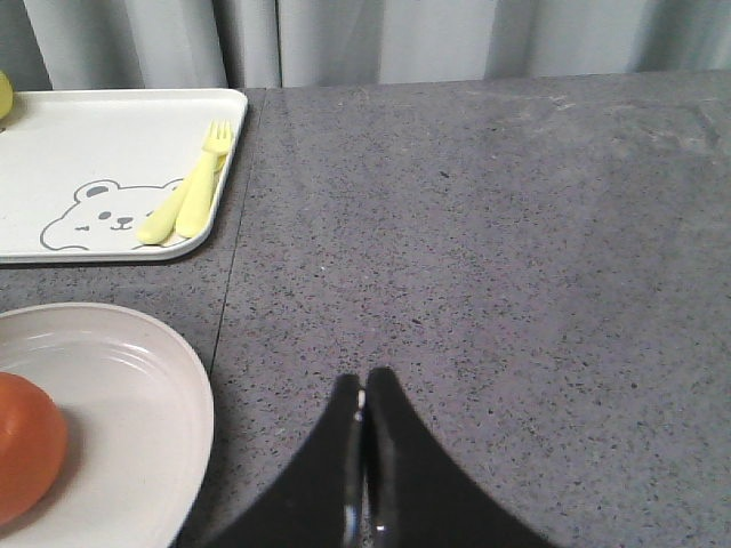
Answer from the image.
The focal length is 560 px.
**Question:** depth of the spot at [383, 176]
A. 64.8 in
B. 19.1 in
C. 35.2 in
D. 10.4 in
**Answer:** B

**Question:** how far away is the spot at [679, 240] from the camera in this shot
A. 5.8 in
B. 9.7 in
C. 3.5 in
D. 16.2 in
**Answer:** D

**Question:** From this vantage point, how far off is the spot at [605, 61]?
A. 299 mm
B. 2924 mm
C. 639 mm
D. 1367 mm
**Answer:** C

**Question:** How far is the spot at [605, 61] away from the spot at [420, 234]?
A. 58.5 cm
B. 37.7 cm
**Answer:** B

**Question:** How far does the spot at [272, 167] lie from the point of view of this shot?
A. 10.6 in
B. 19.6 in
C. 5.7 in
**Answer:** B

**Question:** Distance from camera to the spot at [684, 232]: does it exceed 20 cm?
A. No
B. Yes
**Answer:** B

